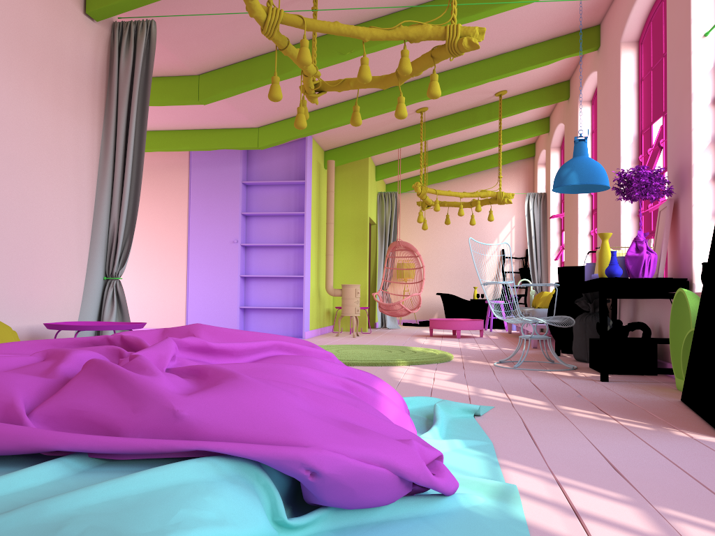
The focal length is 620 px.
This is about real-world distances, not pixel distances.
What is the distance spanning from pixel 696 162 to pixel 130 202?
4.41 m

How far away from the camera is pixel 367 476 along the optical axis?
163 centimetres

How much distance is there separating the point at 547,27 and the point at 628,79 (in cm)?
125

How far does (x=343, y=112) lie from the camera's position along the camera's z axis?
8.30m

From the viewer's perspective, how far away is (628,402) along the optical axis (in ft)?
12.8

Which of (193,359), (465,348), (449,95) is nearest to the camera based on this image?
(193,359)

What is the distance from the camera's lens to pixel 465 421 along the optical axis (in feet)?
10.5

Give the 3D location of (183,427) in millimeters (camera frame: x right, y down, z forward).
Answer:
(-428, 376, 1529)

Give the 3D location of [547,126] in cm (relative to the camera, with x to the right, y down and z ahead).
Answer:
(363, -284, 1185)

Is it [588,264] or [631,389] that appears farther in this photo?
[588,264]

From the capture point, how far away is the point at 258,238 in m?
9.49

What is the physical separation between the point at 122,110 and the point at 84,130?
0.34 m

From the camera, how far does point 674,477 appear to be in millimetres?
2248

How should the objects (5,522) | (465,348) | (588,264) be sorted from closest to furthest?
(5,522), (588,264), (465,348)

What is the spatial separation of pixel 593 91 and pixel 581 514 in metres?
8.37

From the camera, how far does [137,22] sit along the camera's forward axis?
4847 mm

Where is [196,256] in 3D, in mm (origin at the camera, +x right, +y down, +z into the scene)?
(-2432, -282, 9357)

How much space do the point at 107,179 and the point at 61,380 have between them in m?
3.13

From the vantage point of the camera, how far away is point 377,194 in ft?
41.6

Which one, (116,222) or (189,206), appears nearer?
(116,222)

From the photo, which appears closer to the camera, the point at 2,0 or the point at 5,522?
the point at 5,522

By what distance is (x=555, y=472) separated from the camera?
7.50 feet

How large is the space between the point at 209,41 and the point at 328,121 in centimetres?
268
